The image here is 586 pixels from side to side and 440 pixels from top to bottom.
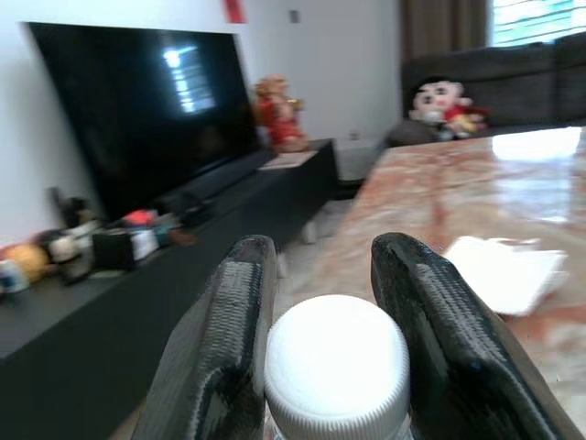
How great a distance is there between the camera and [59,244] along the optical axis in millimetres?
1094

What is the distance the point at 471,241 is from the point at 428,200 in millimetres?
215

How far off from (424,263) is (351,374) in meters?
0.03

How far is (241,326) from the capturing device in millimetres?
59

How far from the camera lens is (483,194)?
1.961 feet

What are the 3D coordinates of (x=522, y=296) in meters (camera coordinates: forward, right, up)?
(0.325, 0.199, -0.070)

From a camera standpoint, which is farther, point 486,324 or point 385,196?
point 385,196

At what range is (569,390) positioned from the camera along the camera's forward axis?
25.6cm

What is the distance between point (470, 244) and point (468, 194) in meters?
0.23

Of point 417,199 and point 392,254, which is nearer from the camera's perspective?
point 392,254

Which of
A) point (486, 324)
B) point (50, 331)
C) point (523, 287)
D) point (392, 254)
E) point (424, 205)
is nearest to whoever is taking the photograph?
point (486, 324)

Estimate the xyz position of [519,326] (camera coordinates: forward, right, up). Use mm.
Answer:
(321, 193, -96)

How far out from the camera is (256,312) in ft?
0.20

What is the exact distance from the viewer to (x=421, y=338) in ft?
0.21

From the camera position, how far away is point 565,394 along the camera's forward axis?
0.836ft

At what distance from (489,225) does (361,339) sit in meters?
0.50

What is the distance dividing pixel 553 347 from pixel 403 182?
48.1 centimetres

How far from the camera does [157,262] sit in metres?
1.02

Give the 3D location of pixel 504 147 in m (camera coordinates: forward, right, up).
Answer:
(0.842, 0.471, 0.158)

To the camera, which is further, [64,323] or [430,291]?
[64,323]

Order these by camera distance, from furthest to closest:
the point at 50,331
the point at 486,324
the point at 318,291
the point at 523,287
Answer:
the point at 50,331, the point at 318,291, the point at 523,287, the point at 486,324

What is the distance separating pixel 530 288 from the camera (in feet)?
1.07
